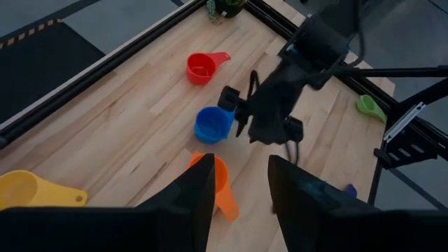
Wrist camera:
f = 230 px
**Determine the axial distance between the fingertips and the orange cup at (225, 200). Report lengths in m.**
0.272 m

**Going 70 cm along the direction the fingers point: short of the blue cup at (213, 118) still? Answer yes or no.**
no

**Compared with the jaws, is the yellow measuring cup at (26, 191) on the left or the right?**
left

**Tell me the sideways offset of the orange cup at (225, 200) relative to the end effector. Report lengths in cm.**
1.2 cm to the left

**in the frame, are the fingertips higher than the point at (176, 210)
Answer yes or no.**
yes

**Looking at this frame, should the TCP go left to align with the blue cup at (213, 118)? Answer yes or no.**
yes

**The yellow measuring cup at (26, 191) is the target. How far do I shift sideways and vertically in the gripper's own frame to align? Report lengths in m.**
0.338 m to the left and 0.168 m down

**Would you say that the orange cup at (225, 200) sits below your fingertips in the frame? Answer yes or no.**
yes

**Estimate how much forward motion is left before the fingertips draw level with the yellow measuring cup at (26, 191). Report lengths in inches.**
8.4 in

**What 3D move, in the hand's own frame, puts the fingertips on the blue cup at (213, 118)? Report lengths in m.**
0.038 m to the left, 0.101 m down and 0.399 m forward

